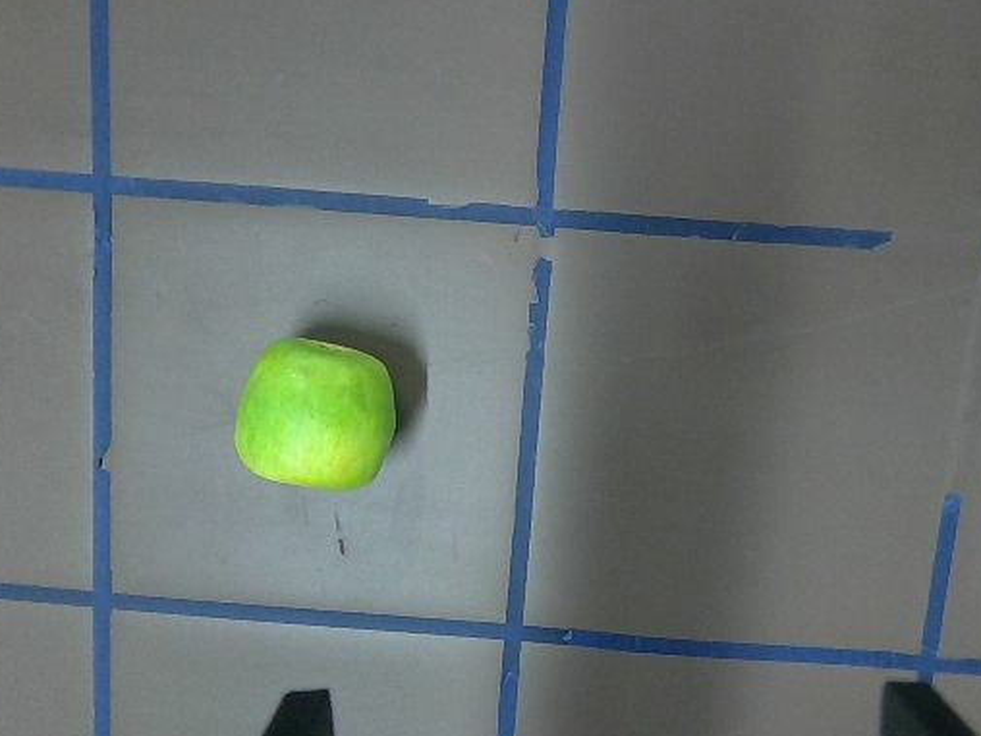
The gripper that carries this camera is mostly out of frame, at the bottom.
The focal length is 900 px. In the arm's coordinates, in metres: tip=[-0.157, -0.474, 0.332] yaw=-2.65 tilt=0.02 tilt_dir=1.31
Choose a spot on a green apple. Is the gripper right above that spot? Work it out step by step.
Green apple: pixel (315, 425)
Spot straight below the gripper: (567, 407)
Offset right in the image ≈ -0.122 m
Offset up in the image ≈ 0.004 m
Image right, in the arm's axes = (cos(yaw), sin(yaw)) = (cos(-2.65), sin(-2.65)) = (-0.882, -0.472)
Image up, in the arm's axes = (-sin(yaw), cos(yaw)) = (0.472, -0.882)
Move = offset right × image right + offset up × image up = -0.122 × (-0.882, -0.472) + 0.004 × (0.472, -0.882) = (0.109, 0.054) m
Goal = tip + move = (-0.157, -0.474) + (0.109, 0.054) = (-0.048, -0.420) m
Length of the move = √(0.109² + 0.054²) = 0.122 m
Lined up (within 0.02 m)? 0.122 ≥ 0.02, so no
